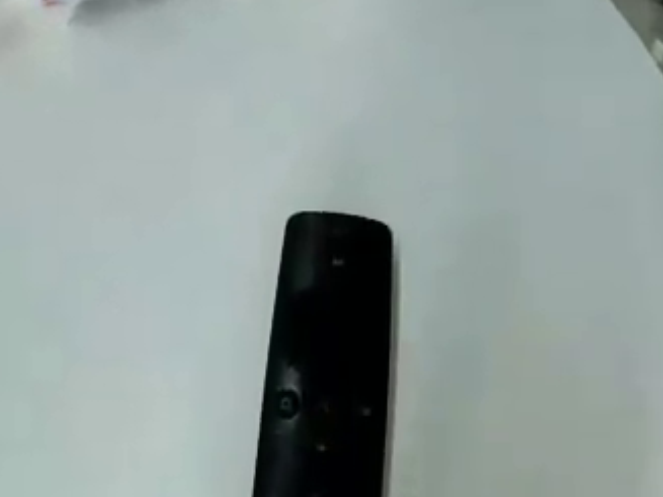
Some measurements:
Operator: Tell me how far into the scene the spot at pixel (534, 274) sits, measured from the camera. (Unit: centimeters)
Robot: Close to 16.0 centimeters.
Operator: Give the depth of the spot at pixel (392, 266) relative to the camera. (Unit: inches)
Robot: Close to 6.1 inches.
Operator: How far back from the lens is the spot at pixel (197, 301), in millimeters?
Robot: About 147 millimeters from the camera.
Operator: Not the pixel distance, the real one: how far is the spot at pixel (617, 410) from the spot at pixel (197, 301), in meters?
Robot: roughly 0.167 meters
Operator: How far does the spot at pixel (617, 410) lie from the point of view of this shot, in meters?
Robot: 0.133 meters from the camera.
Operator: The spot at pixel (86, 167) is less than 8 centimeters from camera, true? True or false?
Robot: false
